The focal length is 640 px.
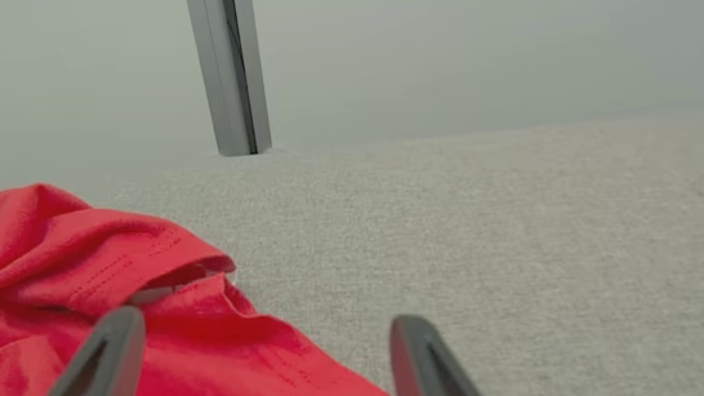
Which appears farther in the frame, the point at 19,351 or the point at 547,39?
the point at 547,39

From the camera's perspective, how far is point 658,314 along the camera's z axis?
0.793 feet

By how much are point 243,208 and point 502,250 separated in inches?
5.41

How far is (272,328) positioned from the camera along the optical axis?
0.707 ft

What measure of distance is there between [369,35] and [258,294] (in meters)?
0.45

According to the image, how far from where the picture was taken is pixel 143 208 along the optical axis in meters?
0.35

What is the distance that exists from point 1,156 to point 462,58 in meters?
0.53

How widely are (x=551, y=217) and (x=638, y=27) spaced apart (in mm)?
435

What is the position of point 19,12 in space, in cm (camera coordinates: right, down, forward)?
(-34.0, -19.2, 63.9)

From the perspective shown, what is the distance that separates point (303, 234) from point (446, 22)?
0.42 meters

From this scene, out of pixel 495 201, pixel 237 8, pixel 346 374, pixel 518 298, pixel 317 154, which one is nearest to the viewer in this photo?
pixel 346 374

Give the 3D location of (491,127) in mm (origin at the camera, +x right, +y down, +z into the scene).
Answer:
(146, -73, 708)

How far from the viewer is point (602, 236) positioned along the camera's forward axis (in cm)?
29.0

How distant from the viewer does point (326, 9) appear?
653 millimetres

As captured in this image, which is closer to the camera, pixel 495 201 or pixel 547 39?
pixel 495 201

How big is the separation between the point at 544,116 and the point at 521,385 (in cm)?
53.2

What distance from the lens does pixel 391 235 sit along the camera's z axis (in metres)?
0.30

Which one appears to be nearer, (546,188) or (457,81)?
(546,188)

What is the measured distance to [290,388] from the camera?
0.629ft

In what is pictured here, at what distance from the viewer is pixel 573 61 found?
2.229 feet

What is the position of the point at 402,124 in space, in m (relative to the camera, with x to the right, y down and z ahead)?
(0.053, -0.077, 0.707)

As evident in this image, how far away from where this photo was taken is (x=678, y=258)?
0.27 meters

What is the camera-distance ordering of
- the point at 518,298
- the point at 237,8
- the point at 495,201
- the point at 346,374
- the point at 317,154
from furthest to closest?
the point at 237,8 → the point at 317,154 → the point at 495,201 → the point at 518,298 → the point at 346,374
